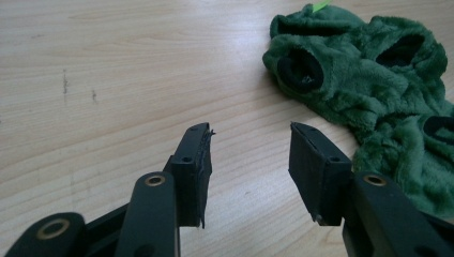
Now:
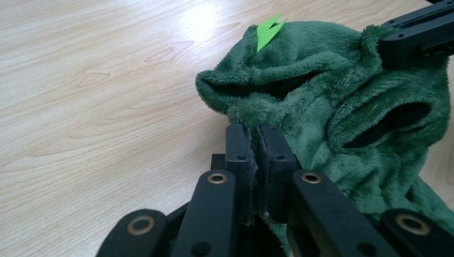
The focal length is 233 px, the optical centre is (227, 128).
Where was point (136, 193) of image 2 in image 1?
[226, 74]
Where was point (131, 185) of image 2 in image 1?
[223, 69]
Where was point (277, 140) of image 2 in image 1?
on the gripper
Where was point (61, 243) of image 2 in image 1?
[172, 90]
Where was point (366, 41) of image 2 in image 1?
moved
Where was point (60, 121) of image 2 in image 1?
[172, 23]
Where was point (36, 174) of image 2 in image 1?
[155, 48]
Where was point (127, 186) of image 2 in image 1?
[220, 69]
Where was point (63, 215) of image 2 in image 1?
[173, 75]
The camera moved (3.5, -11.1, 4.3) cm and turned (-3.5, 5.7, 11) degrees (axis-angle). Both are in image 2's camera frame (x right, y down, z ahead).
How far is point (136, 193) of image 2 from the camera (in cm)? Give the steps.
Same point in image 1: (226, 74)
Lens distortion: small
With the camera's turn undone = (226, 74) rotated by (3.5, -5.7, -11) degrees = (191, 62)
Parallax in y = 62 - 193 = -131 px
Pixels from centre = 62 - 128 = -66 px
Depth = (focal length · move down - pixels from centre · move ahead) / parallax = (233 · (-11.1) - (-66) · 4.3) / (-131) = (-2586.3 - (-283.8)) / (-131) = -2302.5 / (-131) = 17.6 cm
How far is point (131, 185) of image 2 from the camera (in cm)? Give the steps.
Same point in image 1: (223, 69)
Lens distortion: small
With the camera's turn undone = (223, 69) rotated by (3.5, -5.7, -11) degrees = (187, 57)
Parallax in y = 57 - 185 = -128 px
Pixels from centre = 57 - 128 = -71 px
Depth = (focal length · move down - pixels from centre · move ahead) / parallax = (233 · (-11.1) - (-71) · 4.3) / (-128) = (-2586.3 - (-305.3)) / (-128) = -2281 / (-128) = 17.8 cm
